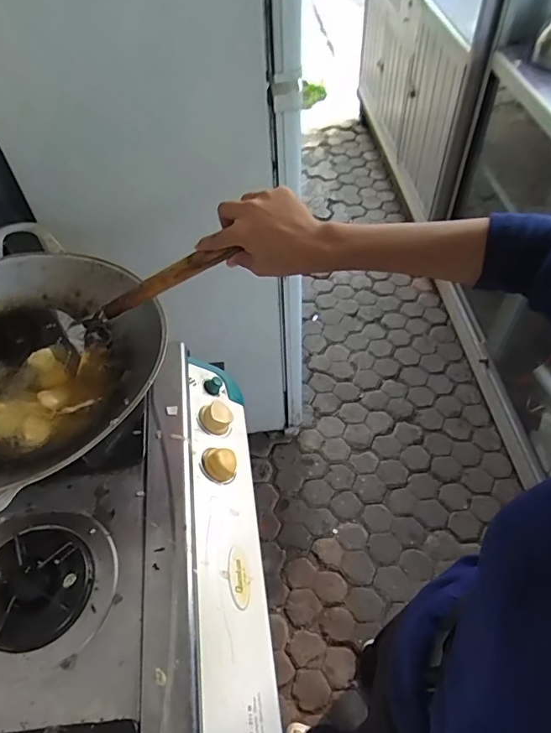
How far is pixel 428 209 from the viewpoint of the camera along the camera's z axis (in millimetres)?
2280

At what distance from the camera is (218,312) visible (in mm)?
1305

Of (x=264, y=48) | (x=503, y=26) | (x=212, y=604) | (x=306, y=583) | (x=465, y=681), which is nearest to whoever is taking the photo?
(x=465, y=681)

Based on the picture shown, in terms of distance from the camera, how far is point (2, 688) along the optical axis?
45.8 cm

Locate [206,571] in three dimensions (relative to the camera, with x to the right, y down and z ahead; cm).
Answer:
(-8.7, 25.8, 57.0)

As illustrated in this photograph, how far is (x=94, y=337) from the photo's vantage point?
0.692 m

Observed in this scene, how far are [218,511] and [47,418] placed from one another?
10.18 inches

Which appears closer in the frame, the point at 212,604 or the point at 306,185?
the point at 212,604

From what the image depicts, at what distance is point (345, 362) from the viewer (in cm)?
189.8

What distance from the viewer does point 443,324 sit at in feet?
6.492

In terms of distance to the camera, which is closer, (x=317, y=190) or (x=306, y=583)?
(x=306, y=583)

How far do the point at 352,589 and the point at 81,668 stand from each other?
101.2 centimetres

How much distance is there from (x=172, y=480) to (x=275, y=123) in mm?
662

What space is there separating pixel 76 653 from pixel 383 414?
1.395 m

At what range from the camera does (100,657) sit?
477mm

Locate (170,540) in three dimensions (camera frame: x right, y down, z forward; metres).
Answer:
(-0.128, 0.214, 0.559)

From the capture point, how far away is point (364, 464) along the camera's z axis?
62.73 inches

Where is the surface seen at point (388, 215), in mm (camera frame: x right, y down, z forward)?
(561, -745, 2501)

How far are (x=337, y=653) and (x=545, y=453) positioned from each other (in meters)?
0.855

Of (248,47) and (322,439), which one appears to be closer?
(248,47)

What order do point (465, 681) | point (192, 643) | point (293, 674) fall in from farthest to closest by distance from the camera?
point (293, 674)
point (192, 643)
point (465, 681)

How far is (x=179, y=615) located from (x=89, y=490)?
20.3 centimetres

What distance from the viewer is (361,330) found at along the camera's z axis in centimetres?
200.6
